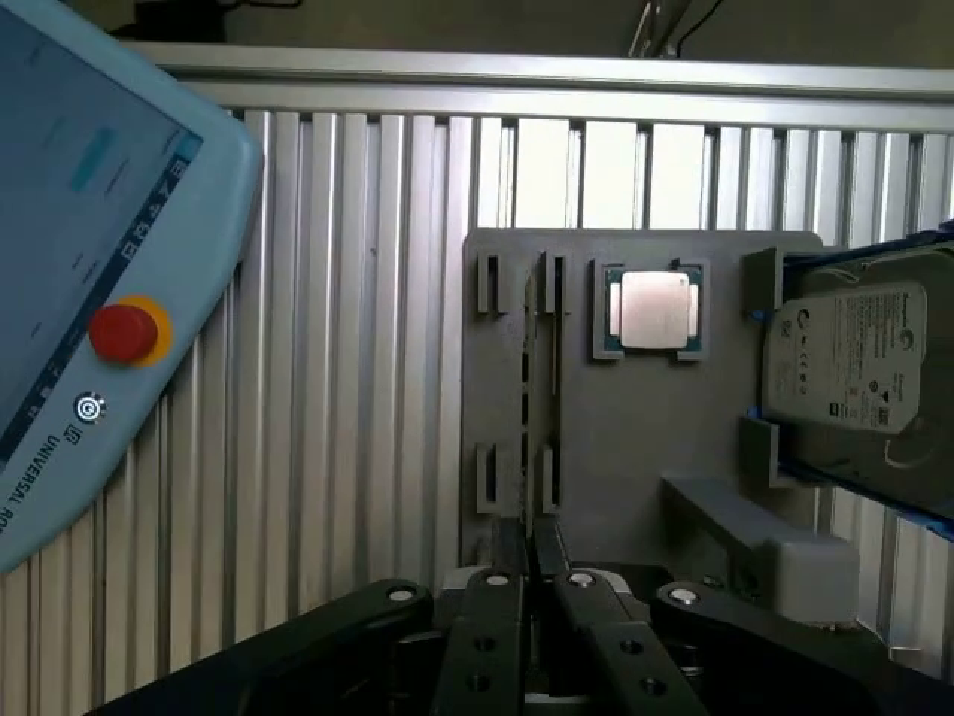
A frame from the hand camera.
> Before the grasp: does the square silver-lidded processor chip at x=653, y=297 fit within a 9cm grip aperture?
Yep.
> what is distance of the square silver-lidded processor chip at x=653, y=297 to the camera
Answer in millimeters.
Depth: 324mm.
